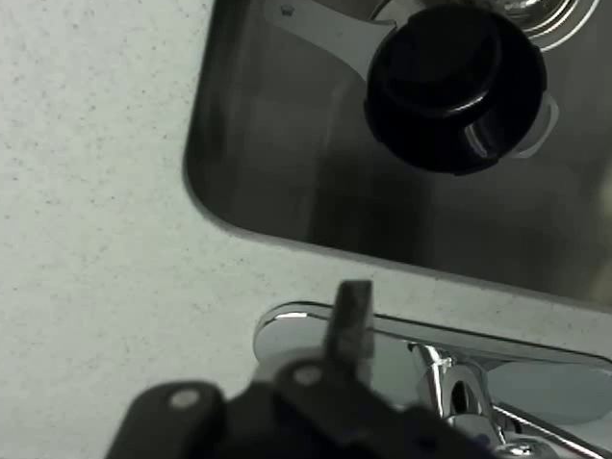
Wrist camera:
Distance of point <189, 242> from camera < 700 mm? Yes
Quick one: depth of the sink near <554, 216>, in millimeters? Roughly 571 mm
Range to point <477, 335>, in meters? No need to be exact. Roughly 0.45 m
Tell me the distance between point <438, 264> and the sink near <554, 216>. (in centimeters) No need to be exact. Roughly 14 cm
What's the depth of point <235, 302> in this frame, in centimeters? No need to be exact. Roughly 44 cm
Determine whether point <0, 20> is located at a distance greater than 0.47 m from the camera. No
